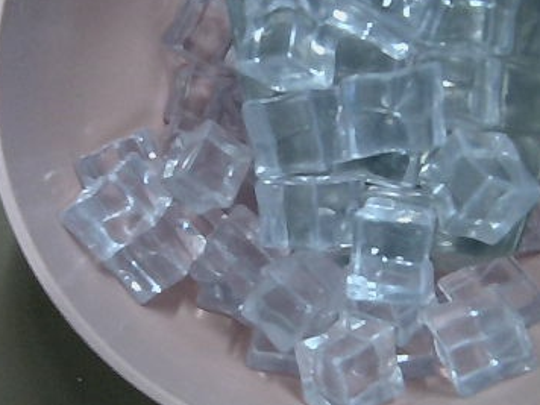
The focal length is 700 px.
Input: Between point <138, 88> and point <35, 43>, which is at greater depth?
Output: Point <138, 88>
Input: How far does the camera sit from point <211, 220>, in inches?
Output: ~9.0 inches
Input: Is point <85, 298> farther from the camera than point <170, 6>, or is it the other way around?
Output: Point <170, 6>
